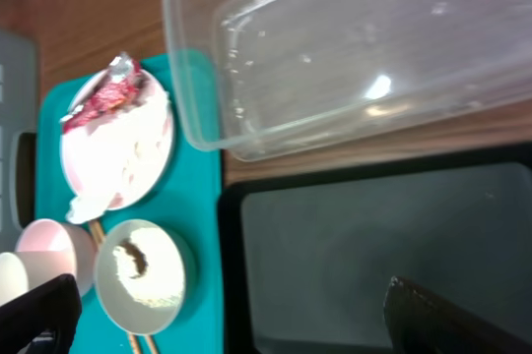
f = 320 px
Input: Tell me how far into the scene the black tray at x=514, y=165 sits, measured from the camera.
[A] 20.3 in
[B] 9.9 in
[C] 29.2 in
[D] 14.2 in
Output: [B]
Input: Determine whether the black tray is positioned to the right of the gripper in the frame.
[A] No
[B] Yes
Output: [B]
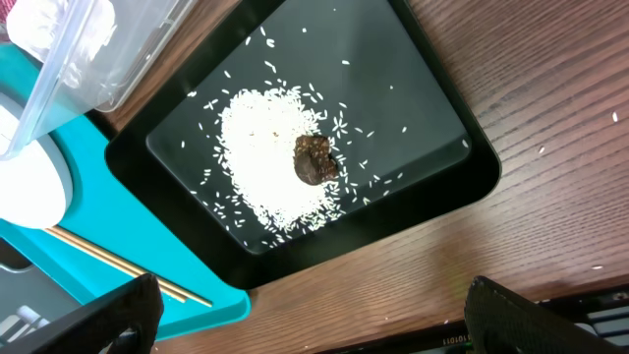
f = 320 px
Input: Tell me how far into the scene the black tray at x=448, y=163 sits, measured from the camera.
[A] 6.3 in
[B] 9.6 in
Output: [B]
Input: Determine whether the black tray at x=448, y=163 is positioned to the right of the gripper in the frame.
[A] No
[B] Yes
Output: [B]
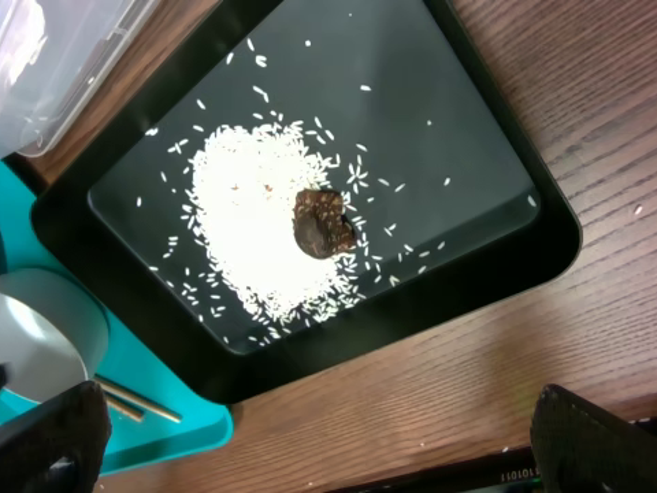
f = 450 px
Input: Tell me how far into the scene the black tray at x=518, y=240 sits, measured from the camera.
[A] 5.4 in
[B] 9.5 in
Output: [B]
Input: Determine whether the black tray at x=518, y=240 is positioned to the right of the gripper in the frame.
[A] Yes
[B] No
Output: [A]
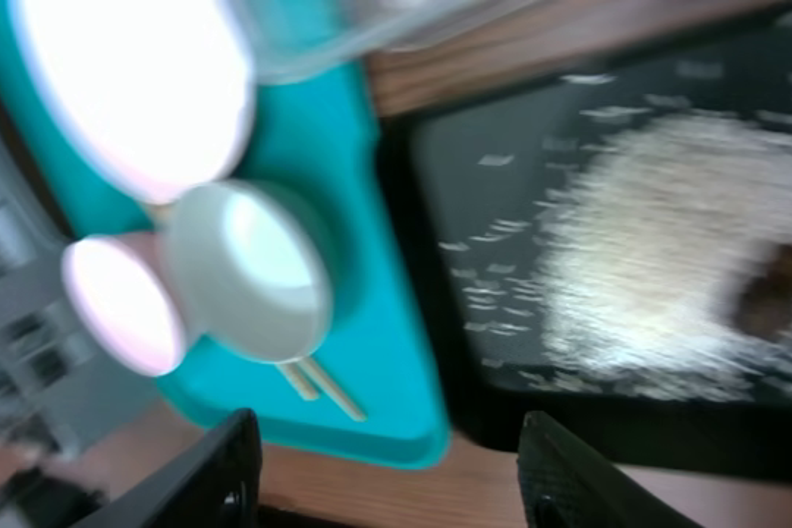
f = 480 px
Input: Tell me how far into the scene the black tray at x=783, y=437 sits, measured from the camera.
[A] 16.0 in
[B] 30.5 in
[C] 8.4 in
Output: [C]
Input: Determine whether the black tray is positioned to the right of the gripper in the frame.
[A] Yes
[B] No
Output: [A]
